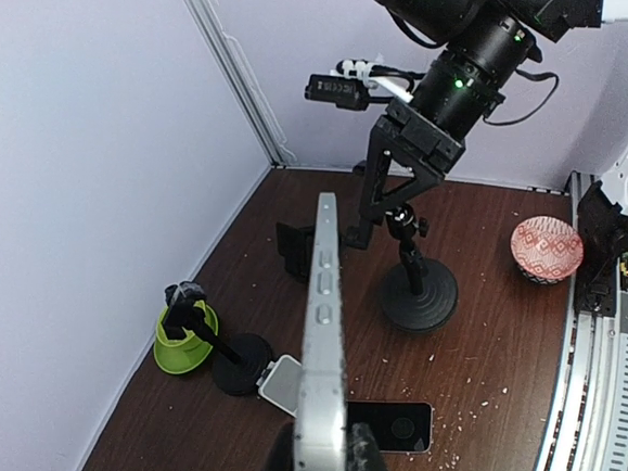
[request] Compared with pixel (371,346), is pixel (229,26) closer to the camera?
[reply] no
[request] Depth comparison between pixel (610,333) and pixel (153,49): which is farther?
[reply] pixel (153,49)
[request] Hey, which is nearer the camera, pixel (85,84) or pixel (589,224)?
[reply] pixel (589,224)
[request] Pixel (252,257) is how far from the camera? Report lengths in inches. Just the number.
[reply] 29.2
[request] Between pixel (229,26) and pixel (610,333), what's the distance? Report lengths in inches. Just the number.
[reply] 36.3
